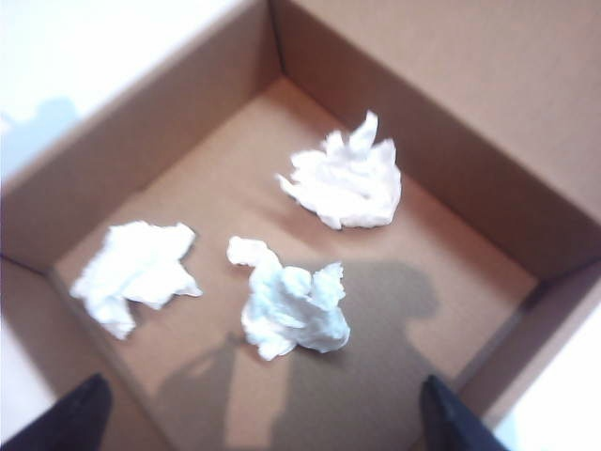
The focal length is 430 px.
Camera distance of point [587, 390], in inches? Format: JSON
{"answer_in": 7.5}
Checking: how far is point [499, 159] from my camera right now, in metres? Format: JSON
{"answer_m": 0.174}
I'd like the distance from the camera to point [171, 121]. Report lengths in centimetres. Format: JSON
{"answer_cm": 22.9}
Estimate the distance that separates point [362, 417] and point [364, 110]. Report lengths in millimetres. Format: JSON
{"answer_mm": 150}
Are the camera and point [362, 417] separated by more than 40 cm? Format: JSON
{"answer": false}
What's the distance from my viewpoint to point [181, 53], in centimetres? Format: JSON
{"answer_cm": 20.6}
